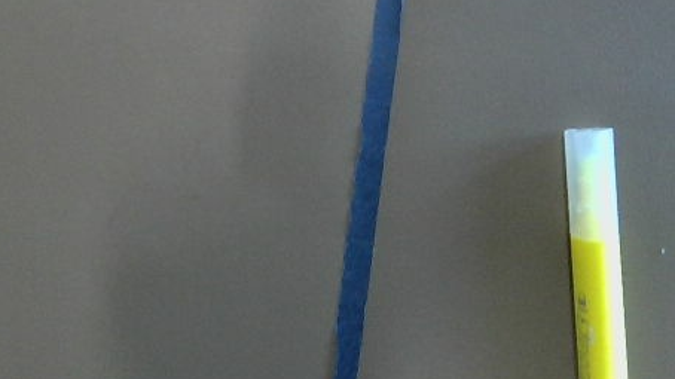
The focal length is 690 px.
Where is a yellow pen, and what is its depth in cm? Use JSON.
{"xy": [595, 299], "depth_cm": 23.0}
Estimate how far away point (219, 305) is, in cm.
25.3
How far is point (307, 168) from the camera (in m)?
0.25
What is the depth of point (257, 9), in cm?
25.0
